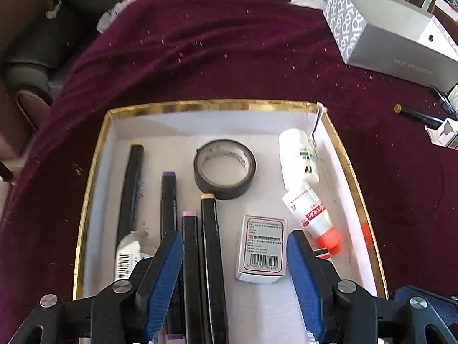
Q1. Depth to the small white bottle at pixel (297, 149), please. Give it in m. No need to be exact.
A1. 0.23m

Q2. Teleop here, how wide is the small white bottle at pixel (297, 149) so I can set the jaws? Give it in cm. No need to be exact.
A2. 3cm

